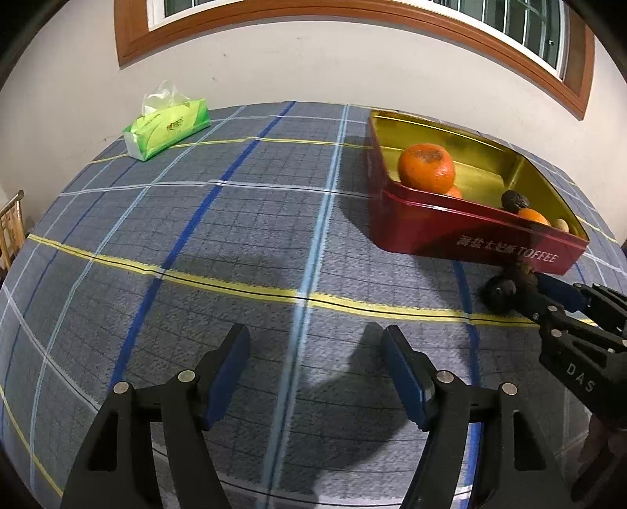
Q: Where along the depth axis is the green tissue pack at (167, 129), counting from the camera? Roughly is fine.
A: 27 centimeters.
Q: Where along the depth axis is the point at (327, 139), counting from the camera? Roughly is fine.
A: 28 centimeters.
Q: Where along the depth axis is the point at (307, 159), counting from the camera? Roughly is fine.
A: 24 centimeters.
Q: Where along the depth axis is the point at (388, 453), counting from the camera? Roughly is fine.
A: 8 centimeters.
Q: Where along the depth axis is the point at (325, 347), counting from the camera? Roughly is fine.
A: 12 centimeters.
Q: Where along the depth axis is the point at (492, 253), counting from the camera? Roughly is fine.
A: 15 centimeters.
